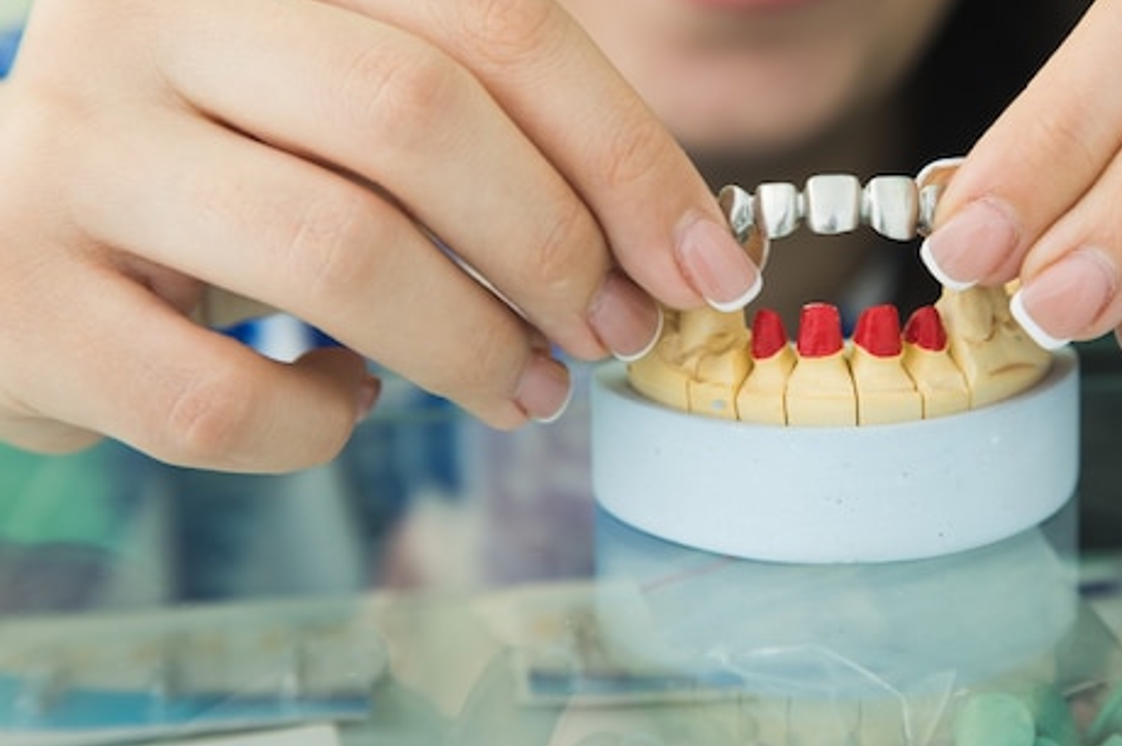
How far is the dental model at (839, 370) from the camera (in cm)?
29.6
